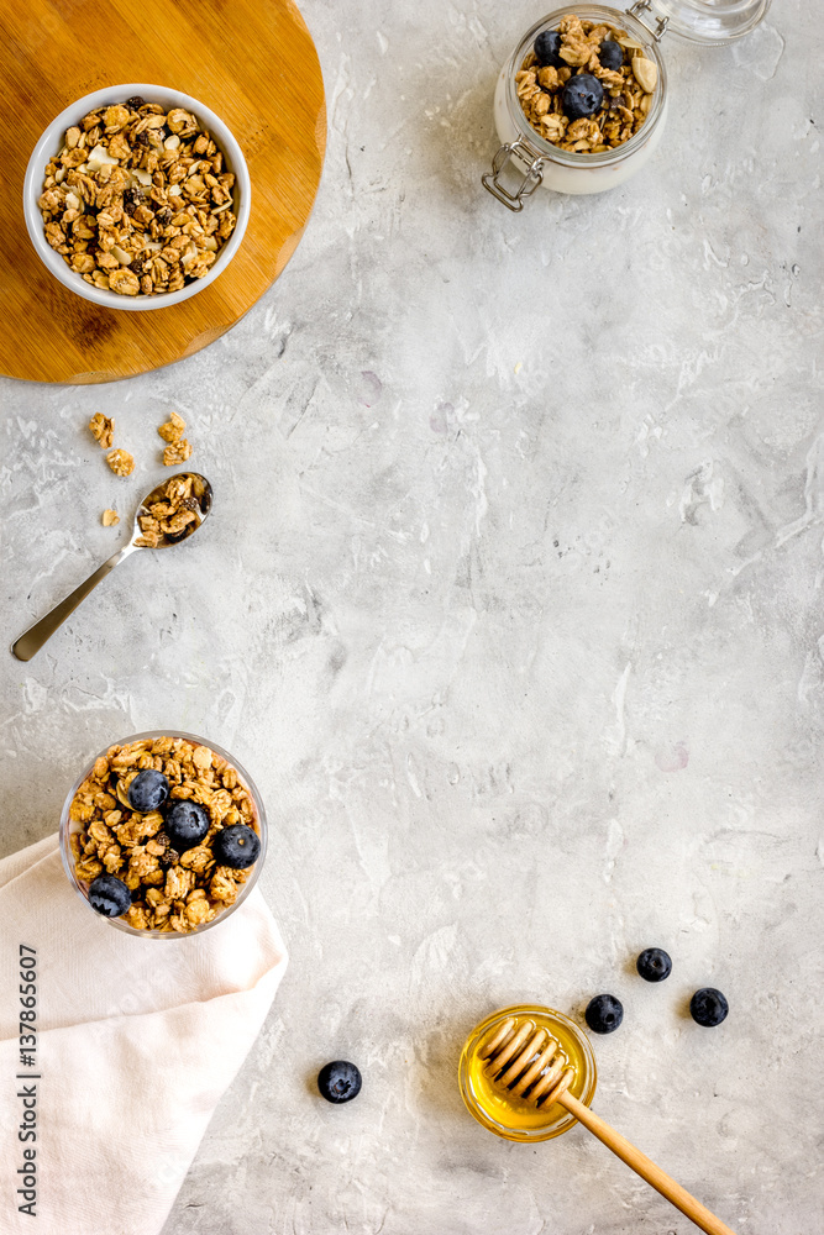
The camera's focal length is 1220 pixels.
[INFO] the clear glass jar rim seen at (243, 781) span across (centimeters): 9.9
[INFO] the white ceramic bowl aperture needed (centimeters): 10.8
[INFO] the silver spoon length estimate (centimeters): 13.3
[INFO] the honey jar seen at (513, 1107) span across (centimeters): 7.1
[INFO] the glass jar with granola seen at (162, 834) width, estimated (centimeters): 9.5
